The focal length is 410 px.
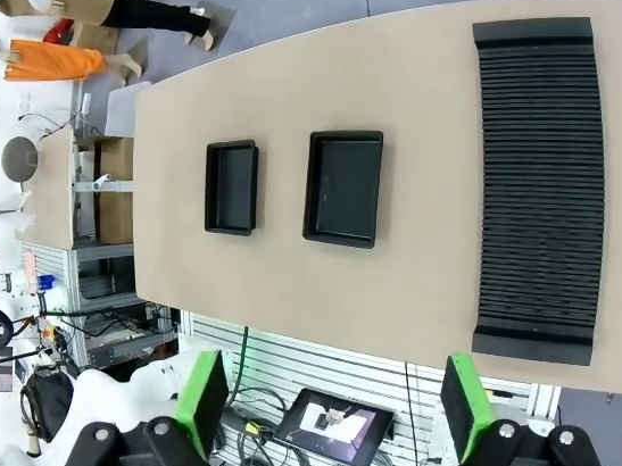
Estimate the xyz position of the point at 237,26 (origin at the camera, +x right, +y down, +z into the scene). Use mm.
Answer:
(-409, -1120, 1991)

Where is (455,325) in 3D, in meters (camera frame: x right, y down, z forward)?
(0.227, 0.145, 0.600)

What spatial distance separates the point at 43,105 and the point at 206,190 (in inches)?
121.49

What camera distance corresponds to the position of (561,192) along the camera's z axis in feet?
1.591

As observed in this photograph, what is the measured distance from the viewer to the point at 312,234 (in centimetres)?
71.0

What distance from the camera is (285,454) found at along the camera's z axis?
1006 mm

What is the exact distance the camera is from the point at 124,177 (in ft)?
6.913

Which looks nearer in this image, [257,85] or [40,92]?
[257,85]

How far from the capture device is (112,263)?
2607 mm

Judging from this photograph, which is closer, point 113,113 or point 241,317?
point 241,317

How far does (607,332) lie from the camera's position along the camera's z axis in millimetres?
462

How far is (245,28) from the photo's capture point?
196.3 cm

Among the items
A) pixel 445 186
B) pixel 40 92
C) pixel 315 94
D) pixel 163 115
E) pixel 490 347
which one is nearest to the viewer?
pixel 490 347

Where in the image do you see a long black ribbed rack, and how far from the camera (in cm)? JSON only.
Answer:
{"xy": [536, 186], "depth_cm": 50.4}

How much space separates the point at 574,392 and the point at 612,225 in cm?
112.5

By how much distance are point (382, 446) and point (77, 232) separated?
92.52 inches

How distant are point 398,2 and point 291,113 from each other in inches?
44.17

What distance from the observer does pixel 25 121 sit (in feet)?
9.045
